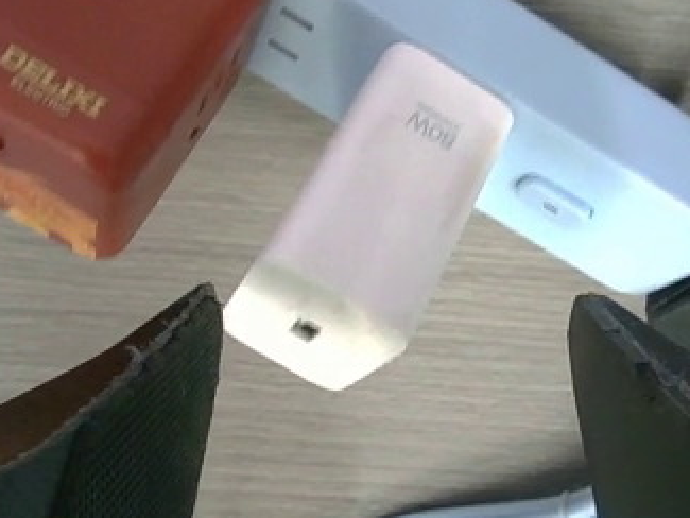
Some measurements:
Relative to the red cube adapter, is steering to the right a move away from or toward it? away from
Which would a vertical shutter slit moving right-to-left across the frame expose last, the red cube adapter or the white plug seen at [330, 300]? the red cube adapter
